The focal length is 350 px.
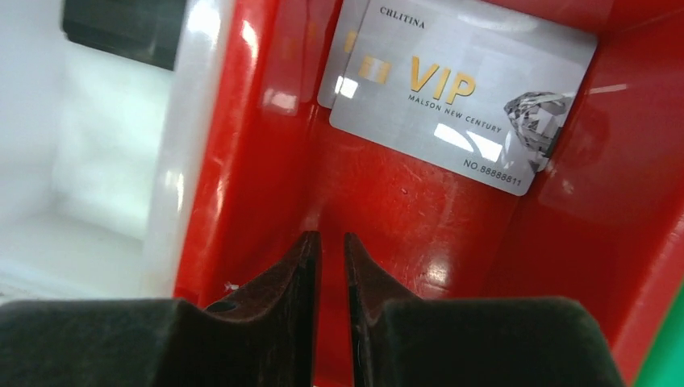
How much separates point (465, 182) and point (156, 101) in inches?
5.88

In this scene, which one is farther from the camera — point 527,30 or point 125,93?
point 125,93

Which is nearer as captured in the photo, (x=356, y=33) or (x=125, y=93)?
(x=356, y=33)

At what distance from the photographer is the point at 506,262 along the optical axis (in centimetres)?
15.0

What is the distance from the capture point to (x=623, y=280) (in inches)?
3.49

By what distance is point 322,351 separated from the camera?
0.155 m

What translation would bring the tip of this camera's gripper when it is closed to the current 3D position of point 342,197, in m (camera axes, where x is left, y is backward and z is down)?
(-0.004, -0.013, -0.018)

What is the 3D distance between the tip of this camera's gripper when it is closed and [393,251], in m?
0.035

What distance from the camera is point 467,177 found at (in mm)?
154

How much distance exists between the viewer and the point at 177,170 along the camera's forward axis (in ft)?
0.298

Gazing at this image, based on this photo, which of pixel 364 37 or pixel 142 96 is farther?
pixel 142 96

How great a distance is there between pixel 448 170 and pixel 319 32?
7.8 centimetres

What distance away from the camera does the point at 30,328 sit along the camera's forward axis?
1.26 inches

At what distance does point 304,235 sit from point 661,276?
10.7 cm

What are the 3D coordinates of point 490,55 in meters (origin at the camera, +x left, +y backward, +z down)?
(-0.057, -0.135, -0.055)

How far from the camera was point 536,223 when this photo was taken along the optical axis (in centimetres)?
13.5

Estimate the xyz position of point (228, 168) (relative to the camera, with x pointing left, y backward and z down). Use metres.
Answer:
(0.029, -0.088, -0.007)

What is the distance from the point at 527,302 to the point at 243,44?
3.12 inches

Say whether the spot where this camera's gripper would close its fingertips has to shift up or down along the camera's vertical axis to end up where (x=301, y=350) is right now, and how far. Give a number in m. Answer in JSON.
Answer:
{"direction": "down", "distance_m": 0.022}

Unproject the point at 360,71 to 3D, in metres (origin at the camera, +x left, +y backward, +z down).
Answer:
(-0.007, -0.143, -0.051)

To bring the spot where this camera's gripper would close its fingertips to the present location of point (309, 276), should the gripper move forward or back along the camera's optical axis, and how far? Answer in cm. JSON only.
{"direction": "back", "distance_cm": 4.1}

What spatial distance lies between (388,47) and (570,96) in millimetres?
74

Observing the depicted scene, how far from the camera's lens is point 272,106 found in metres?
0.101

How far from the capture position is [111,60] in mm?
166

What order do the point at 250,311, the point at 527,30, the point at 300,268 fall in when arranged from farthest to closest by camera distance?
the point at 527,30 > the point at 300,268 > the point at 250,311

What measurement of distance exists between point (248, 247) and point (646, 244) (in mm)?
111

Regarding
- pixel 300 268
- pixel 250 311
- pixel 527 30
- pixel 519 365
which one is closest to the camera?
pixel 519 365
